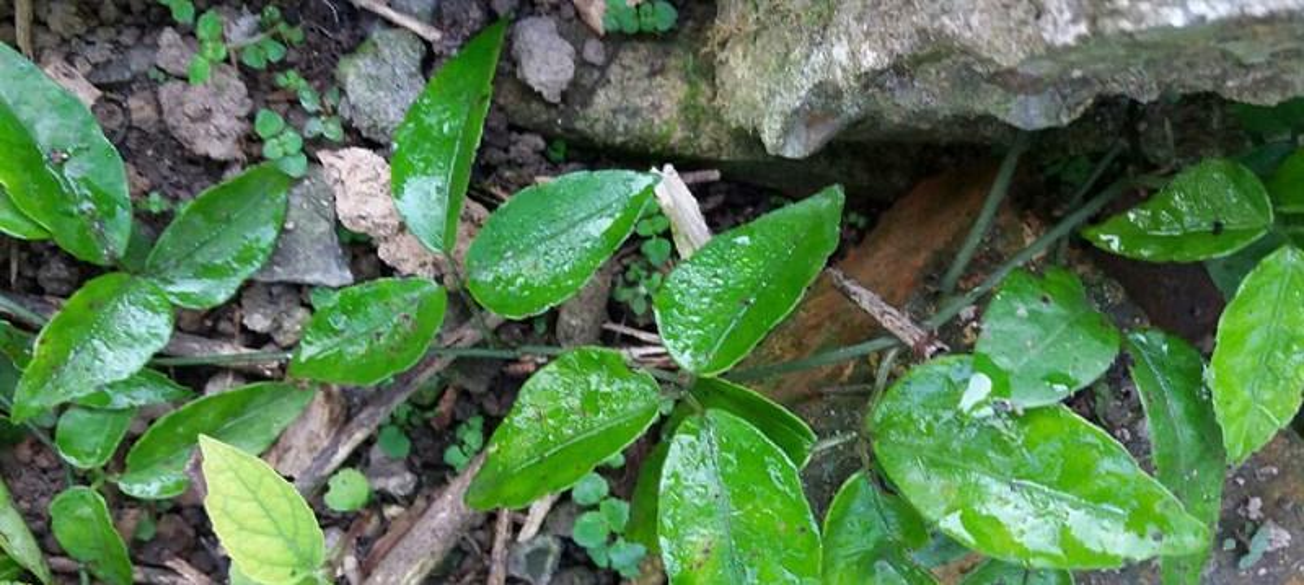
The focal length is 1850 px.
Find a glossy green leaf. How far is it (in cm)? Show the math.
Position in the image: (1022, 479)
Edges: (872, 414), (1195, 551)
Size in pixels = sqrt((1195 - 872)^2 + (551 - 414)^2) = 351 px
Actual size: about 7.5 cm
Depth = focal length * actual size / size in pixels = 1850 * 7.5 / 351 = 39.5 cm
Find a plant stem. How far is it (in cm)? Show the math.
Position in the image: (986, 214)
Edges: (944, 294), (1026, 132)
Size in pixels = sqrt((1026 - 944)^2 + (294 - 132)^2) = 182 px
Actual size: about 4.3 cm
Depth = focal length * actual size / size in pixels = 1850 * 4.3 / 182 = 43.7 cm
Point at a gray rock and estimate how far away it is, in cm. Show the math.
Position in the image: (308, 238)
Edges: (305, 284), (315, 165)
Size in pixels = sqrt((315 - 305)^2 + (284 - 165)^2) = 119 px
Actual size: about 2.9 cm
Depth = focal length * actual size / size in pixels = 1850 * 2.9 / 119 = 45.1 cm
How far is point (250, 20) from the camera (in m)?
0.453
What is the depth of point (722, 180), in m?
0.481
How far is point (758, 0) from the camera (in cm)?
44.1
